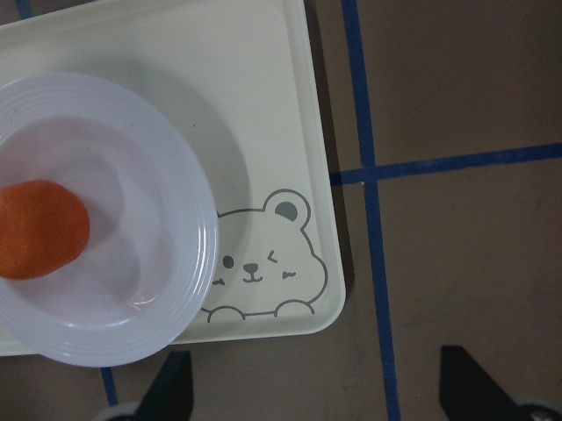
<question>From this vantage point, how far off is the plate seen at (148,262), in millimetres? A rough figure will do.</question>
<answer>Close to 328 millimeters.</answer>
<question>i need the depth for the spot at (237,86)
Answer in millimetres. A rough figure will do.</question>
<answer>293 millimeters.</answer>
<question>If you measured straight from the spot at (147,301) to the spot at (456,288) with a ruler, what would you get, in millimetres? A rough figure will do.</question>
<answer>Estimated: 242 millimeters.</answer>
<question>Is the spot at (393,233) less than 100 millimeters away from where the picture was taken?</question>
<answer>No</answer>
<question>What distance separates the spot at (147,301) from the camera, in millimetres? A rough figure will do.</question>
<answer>333 millimeters, roughly.</answer>
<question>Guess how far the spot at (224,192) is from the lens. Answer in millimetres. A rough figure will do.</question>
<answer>That's 309 millimeters.</answer>
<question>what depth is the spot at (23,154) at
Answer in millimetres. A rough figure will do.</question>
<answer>309 millimeters or so.</answer>
